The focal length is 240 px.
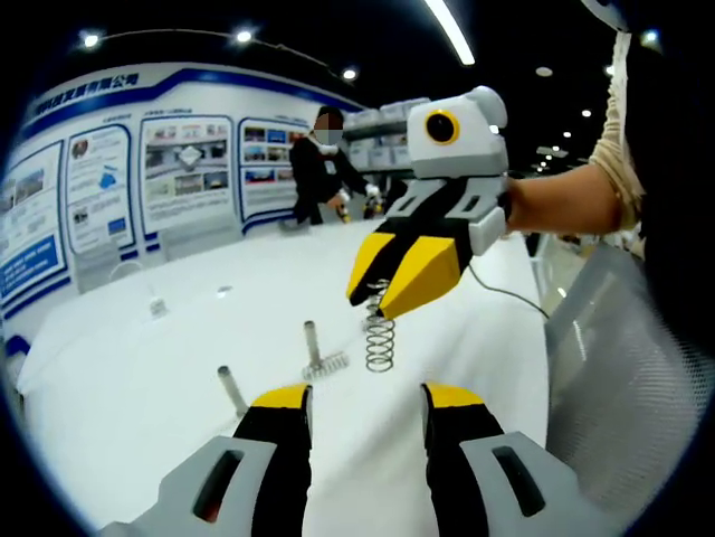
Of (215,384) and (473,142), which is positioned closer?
(473,142)

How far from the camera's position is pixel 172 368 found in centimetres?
21.6

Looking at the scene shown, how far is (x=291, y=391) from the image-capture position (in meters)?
0.094

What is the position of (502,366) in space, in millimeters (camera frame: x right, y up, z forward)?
(163, -107, 226)

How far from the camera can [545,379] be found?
0.613ft

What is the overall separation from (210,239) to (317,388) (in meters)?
1.043

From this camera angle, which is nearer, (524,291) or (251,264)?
(524,291)

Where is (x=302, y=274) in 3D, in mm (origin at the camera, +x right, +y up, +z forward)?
(-141, 0, 551)

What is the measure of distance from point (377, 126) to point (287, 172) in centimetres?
120.5

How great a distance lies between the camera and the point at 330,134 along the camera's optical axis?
1390 millimetres

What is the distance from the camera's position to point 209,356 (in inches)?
10.00

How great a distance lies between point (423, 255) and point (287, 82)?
310.6cm

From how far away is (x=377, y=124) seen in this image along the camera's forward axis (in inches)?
94.94

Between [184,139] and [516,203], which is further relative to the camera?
[184,139]

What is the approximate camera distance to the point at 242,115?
5.816 feet

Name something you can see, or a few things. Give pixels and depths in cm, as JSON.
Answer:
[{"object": "loose spring", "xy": [327, 364], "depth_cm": 25.3}, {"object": "short grey metal pin", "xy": [230, 385], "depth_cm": 16.0}]

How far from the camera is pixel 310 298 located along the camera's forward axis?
16.87 inches
